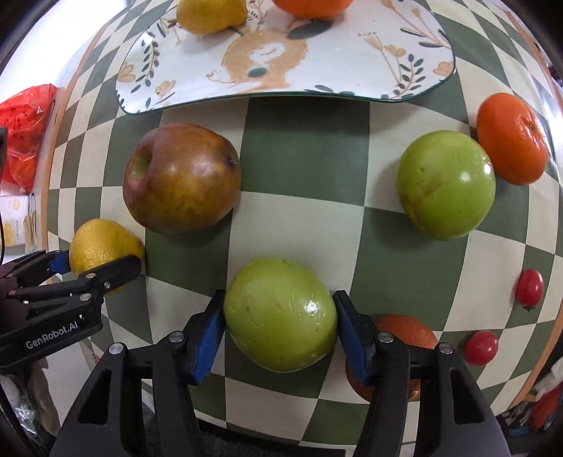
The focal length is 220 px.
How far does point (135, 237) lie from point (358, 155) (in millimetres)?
172

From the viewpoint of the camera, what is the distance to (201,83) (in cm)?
11.9

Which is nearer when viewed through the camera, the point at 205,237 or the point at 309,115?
the point at 309,115

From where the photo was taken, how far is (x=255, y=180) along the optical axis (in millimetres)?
128

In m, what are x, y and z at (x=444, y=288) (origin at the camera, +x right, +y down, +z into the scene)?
(0.107, 0.033, 0.109)

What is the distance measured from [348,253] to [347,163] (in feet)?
0.170

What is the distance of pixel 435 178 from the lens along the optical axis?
68 millimetres

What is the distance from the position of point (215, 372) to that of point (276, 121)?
0.196 meters

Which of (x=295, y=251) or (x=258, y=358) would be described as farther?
(x=295, y=251)

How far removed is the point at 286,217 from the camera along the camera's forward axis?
0.126 meters

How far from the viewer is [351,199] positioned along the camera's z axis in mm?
117

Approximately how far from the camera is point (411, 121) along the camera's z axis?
4.05 inches

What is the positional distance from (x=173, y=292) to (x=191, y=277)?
25 millimetres

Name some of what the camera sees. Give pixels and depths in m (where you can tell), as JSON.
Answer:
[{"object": "red apple", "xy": [181, 177], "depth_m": 0.081}, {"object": "patterned plate", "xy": [352, 56]}, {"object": "yellow fruit", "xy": [210, 13]}]

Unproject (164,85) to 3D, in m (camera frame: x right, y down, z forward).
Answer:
(-0.094, -0.124, 0.125)

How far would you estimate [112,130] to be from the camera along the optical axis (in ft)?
0.500

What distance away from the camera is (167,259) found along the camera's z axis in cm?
14.8

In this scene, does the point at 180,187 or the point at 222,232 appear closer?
the point at 180,187
